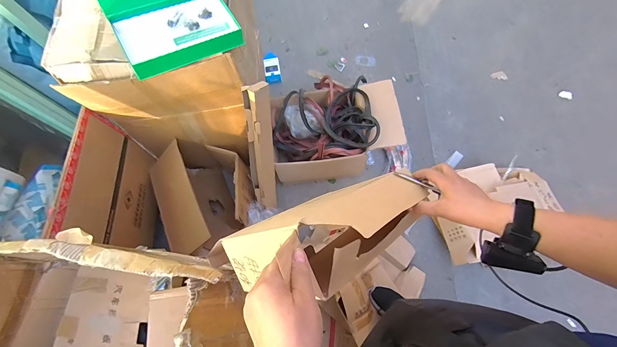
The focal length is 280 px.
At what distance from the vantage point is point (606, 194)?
46.19 inches

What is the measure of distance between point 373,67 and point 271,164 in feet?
2.953

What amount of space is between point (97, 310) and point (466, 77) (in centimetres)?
177.9

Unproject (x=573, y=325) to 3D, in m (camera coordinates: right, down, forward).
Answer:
(0.976, 0.559, 1.037)

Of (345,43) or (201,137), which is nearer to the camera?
(201,137)

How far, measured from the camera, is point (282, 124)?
53.27 inches

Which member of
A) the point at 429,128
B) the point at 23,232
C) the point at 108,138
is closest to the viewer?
the point at 108,138

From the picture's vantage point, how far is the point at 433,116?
143.1 centimetres

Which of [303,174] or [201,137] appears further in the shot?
[303,174]

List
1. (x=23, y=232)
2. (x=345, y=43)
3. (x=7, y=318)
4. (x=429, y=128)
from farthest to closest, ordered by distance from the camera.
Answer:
(x=345, y=43) → (x=429, y=128) → (x=23, y=232) → (x=7, y=318)

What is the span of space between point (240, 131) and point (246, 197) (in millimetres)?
267

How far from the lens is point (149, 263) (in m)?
0.467

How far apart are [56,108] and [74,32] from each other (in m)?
0.495

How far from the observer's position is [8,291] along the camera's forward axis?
0.566 metres

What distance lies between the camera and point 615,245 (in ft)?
0.987

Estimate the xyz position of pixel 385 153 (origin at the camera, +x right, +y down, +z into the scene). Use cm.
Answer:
(37.3, -9.7, 137.1)

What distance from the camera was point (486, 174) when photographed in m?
1.229

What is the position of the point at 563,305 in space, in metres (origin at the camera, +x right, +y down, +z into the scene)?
(0.947, 0.490, 1.047)

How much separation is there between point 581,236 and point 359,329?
802 millimetres

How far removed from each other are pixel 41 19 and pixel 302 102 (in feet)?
3.507

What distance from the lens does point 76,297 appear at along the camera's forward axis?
0.700 metres

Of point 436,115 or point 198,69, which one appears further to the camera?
point 436,115

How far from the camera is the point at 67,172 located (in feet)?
2.606
